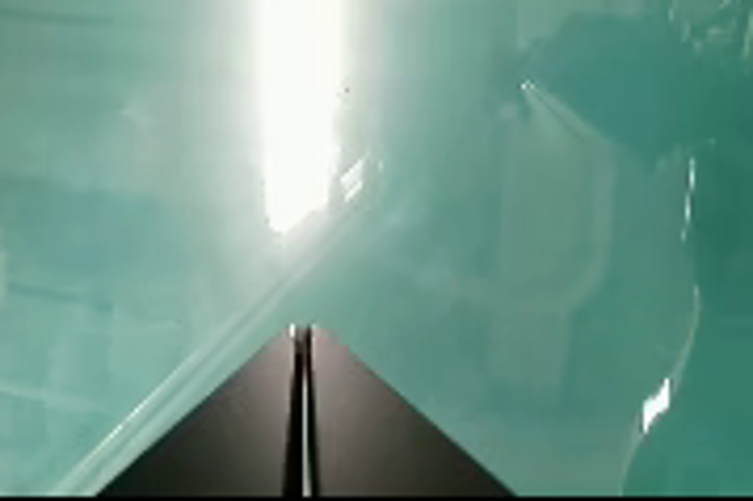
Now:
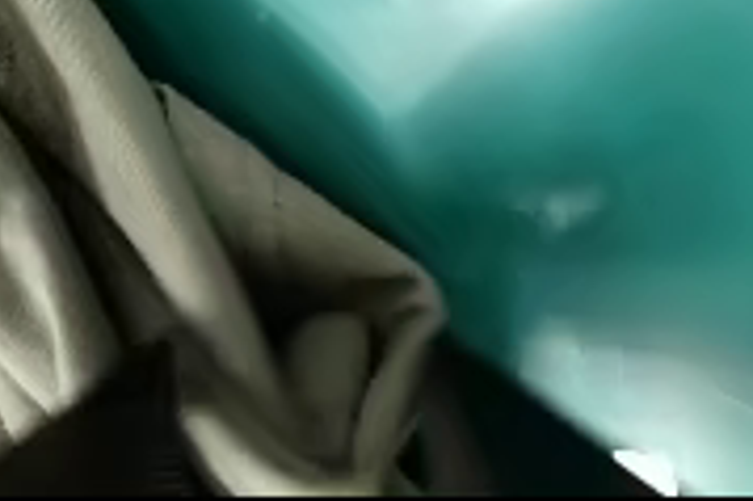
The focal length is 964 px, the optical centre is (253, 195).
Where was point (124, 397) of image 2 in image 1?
on the gripper
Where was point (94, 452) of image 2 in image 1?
on the gripper
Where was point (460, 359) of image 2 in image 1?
on the gripper
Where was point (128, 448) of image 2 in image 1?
on the gripper
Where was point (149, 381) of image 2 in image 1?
on the gripper
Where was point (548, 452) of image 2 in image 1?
on the gripper
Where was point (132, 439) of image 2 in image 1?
on the gripper
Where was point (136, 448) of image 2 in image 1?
on the gripper
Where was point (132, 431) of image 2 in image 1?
on the gripper
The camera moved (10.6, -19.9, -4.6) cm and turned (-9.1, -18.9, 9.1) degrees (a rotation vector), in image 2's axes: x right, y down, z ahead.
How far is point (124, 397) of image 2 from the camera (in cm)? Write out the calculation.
Same point in image 1: it moves with the camera, so can't triangulate
Depth ≈ 15.7 cm
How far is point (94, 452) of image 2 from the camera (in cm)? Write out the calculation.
Same point in image 1: it moves with the camera, so can't triangulate
Depth ≈ 13.9 cm
